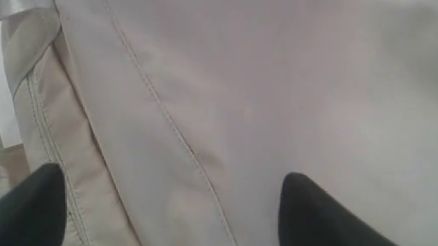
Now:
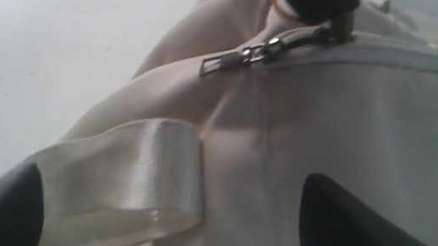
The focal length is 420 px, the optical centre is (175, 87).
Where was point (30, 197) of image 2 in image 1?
on the gripper
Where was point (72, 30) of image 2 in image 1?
out of view
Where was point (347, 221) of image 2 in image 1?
on the gripper
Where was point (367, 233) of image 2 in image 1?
on the gripper
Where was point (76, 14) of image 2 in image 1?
out of view
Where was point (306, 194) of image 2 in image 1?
on the gripper
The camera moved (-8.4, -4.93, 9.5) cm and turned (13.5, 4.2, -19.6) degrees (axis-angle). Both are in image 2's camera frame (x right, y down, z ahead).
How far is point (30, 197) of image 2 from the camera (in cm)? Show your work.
Same point in image 1: it moves with the camera, so can't triangulate
Depth by eye ≈ 10.8 cm
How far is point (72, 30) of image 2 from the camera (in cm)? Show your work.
Same point in image 1: out of view, so can't triangulate
Depth by eye ≈ 42.2 cm
